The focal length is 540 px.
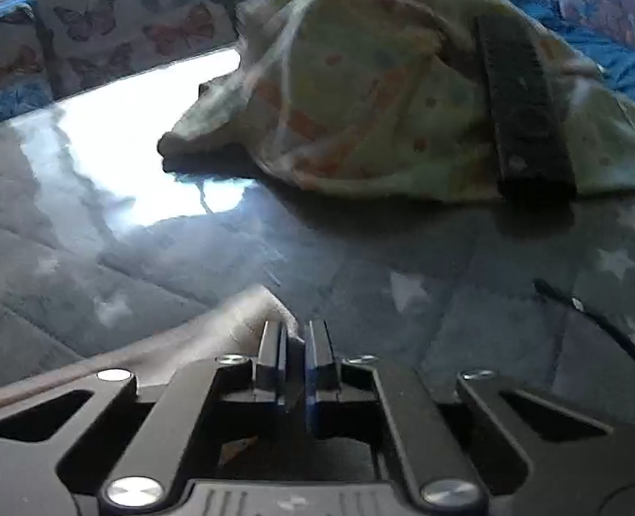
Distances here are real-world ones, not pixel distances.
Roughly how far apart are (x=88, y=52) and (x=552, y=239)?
5.500 feet

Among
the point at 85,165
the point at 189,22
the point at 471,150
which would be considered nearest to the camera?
the point at 471,150

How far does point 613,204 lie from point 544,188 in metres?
0.042

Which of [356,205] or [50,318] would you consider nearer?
[50,318]

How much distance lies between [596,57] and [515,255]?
1.130 meters

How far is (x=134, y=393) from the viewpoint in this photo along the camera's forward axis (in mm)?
85

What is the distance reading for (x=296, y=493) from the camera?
59mm

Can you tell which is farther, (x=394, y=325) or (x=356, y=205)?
(x=356, y=205)

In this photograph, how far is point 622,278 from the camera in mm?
213

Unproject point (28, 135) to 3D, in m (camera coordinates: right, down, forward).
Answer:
(-0.285, -0.116, 0.466)

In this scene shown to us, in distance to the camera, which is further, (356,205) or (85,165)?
(85,165)

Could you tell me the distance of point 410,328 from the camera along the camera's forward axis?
216 mm

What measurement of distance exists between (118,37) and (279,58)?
147.0 centimetres

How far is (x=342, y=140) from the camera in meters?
0.296

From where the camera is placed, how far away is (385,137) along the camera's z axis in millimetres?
292

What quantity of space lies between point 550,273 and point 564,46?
0.647ft

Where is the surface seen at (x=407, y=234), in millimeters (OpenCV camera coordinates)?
(44, -11, 262)

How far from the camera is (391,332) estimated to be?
217mm

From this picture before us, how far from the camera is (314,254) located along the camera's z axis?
0.856ft

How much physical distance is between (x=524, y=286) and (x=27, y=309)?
0.248 metres

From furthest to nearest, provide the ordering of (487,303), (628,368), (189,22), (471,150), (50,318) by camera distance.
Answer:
(189,22) > (471,150) > (50,318) > (487,303) > (628,368)

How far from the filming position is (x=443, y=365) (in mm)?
199

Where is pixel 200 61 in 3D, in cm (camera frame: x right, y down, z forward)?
(-12.3, -20.7, 53.3)
